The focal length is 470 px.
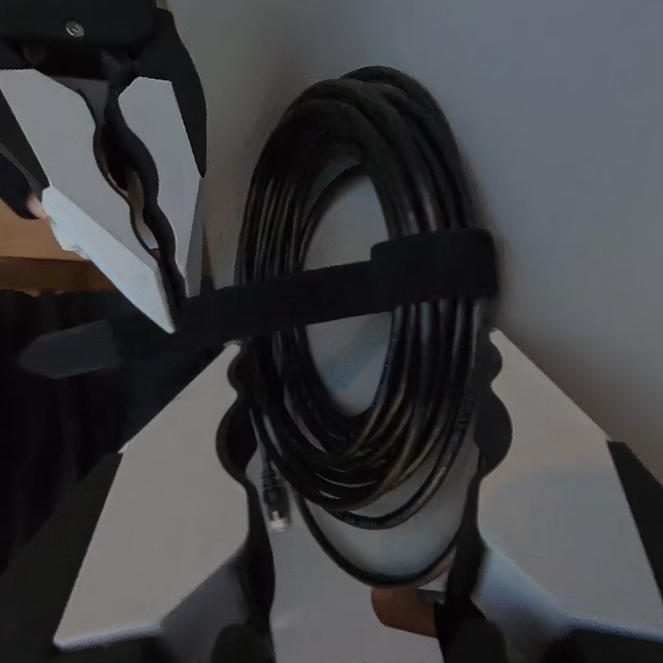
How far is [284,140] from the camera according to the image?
0.828ft

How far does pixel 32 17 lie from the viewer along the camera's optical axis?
7.35 inches

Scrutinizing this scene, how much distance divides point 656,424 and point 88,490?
0.133m

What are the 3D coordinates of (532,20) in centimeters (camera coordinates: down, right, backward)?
(-9.5, 6.4, -15.2)

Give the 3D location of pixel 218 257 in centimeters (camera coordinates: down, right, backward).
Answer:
(-5.8, -9.1, -41.6)

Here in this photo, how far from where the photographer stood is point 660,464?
0.115m

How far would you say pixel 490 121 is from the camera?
0.166 m

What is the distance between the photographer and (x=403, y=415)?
0.168m

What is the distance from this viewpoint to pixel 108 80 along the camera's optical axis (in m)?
0.212

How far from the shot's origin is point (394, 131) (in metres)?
0.176

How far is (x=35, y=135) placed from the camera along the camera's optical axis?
0.181 meters

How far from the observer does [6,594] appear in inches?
2.59

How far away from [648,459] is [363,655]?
0.644 ft

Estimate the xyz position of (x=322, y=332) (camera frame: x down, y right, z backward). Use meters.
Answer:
(0.003, -0.003, -0.268)

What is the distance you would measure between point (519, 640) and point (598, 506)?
2.5cm
